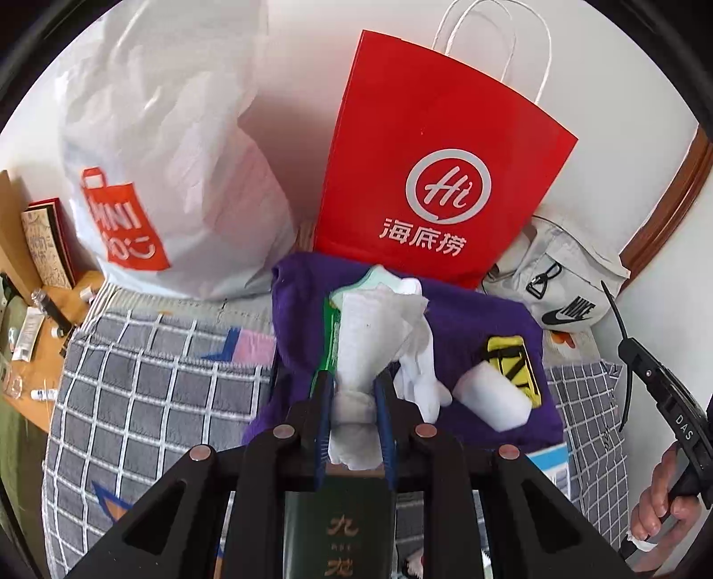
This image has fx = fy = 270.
(1) Work out how far the red paper bag at (437, 178) is from the camera's viewpoint.
Solution: 221 millimetres
(2) What depth would a depth sensor at the camera report for the white roll at (495, 397)?
Solution: 239 millimetres
(3) how far away is the white crumpled cloth at (370, 339) from the purple towel at (473, 321)
Solution: 266 millimetres
(4) How much more depth does the checked blanket at (147, 392) have than the dark green box at (339, 526)?
Solution: 61 millimetres
(5) what is distance of the purple towel at (473, 321) to the camera
Solution: 346 millimetres
(6) Camera-wise, the point at (279, 465) or the point at (167, 288), which is closer?
Solution: the point at (279, 465)
(7) Looking at this photo, would you say the point at (234, 233) is nearer to the camera than the white plastic bag at (165, 178)?
Solution: nope
